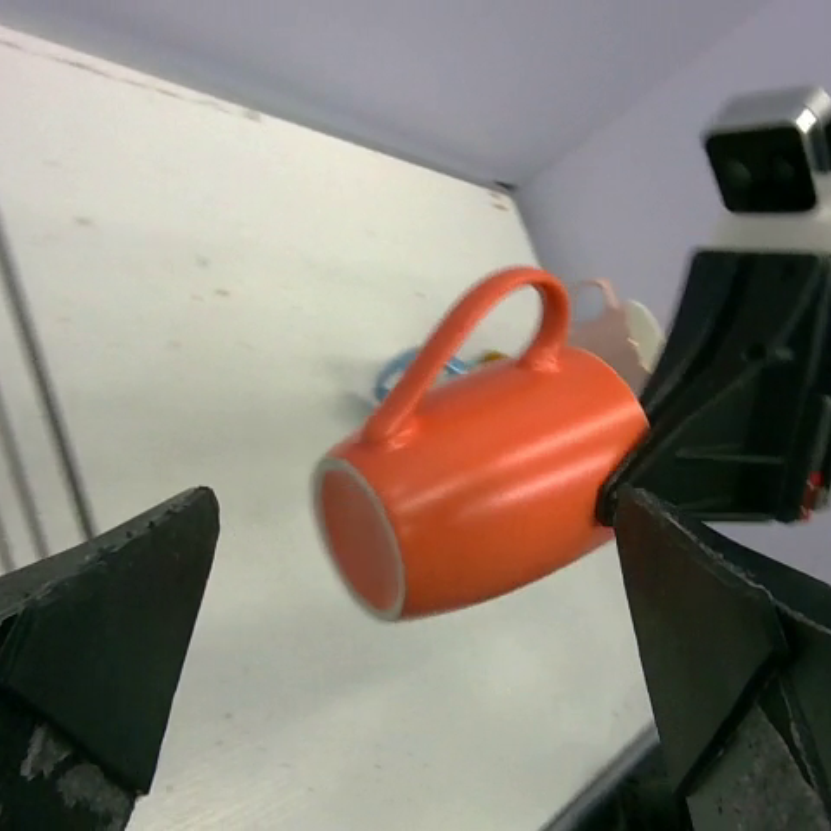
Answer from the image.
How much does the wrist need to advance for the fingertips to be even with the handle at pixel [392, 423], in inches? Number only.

2

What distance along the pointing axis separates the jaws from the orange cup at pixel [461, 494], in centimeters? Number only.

4

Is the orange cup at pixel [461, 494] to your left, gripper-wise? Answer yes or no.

No.

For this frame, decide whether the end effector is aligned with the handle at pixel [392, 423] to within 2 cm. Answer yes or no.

No.

